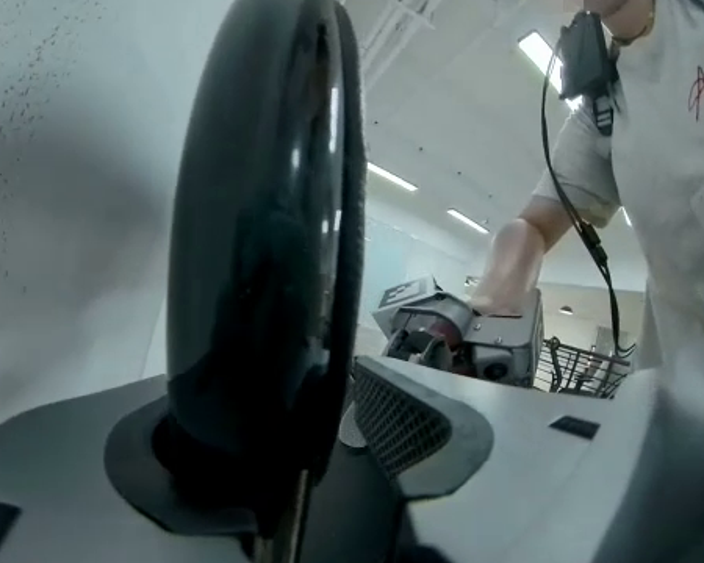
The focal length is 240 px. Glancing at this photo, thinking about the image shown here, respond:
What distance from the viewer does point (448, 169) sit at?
4166mm

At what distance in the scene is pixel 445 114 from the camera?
9.236ft

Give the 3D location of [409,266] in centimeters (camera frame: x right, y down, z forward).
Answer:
(123.6, -30.7, 516.1)

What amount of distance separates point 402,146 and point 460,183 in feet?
4.882

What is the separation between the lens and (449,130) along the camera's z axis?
3.115 meters

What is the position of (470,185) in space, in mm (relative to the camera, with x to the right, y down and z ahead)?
(2432, -1840, 4412)

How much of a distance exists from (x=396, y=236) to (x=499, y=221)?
265.8 centimetres

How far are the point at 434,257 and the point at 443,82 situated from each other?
367.4 cm

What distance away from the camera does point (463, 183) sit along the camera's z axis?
4.388m

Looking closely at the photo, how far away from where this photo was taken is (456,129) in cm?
303.2

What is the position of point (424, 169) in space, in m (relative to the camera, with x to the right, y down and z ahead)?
(1.452, -2.076, 4.215)

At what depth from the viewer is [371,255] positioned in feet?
15.542

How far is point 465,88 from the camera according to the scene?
2.249 meters

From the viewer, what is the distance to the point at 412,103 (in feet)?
9.109

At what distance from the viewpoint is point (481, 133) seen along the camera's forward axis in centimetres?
295.6

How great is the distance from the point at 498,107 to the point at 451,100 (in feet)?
1.980
